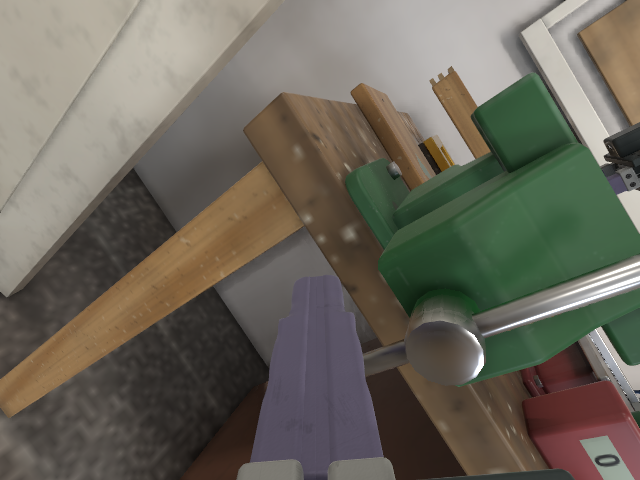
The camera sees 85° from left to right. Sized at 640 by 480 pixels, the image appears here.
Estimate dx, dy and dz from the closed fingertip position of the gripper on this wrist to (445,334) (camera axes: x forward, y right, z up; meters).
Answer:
(-0.038, 0.047, -0.010)

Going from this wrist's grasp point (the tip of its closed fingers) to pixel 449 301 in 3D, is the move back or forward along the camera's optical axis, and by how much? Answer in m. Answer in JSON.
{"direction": "back", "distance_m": 0.026}

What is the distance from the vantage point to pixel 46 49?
473mm

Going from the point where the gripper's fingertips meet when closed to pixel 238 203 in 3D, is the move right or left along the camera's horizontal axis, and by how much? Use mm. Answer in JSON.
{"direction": "left", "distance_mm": 78}

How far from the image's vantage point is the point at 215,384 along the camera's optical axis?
108.0cm

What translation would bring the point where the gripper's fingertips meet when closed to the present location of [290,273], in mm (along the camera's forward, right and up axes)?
(949, -93, -82)

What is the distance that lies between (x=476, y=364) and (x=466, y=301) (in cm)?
2.6

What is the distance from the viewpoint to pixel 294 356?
10.4cm

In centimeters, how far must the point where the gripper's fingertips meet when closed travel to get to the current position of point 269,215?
17.8

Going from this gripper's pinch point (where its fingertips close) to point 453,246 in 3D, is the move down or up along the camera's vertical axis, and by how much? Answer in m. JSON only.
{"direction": "up", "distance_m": 0.022}

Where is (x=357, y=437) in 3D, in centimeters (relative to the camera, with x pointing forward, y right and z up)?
(7.5, 0.8, -4.2)

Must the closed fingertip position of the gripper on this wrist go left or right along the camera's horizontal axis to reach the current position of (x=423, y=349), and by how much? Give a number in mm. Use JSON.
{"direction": "right", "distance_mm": 40}

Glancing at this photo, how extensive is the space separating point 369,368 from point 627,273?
0.322 ft

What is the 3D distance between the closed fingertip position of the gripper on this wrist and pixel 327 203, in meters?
0.124

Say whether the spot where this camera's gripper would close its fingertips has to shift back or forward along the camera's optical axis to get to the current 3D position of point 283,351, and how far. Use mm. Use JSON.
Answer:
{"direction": "back", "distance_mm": 59}

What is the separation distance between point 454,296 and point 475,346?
2.4 centimetres

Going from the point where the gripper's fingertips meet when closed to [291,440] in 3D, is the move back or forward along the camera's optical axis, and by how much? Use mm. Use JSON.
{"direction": "back", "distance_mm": 91}

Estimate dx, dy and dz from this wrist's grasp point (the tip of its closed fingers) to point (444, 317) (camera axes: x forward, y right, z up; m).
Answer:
(-0.037, 0.047, -0.004)

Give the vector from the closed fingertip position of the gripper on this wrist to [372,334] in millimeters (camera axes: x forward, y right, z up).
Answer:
(905, 161, -264)

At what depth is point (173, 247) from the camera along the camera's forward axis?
1.276 feet
